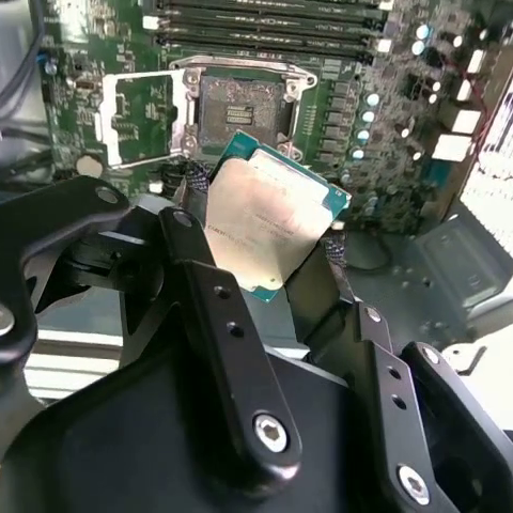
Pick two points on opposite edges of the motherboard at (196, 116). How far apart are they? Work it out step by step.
Physical size ≈ 28.6 cm
Endpoints: (48, 116), (438, 116)
Apparent size = 438 - 48 = 390 px
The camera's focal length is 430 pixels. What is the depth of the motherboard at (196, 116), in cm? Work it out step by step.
Depth = focal length × physical size / apparent size = 430 × 28.6 / 390 = 31.5 cm
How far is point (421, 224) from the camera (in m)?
0.35
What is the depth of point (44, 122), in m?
0.33
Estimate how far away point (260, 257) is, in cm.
15.2
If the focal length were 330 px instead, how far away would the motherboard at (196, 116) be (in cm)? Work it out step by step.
Depth = focal length × physical size / apparent size = 330 × 28.6 / 390 = 24.2 cm
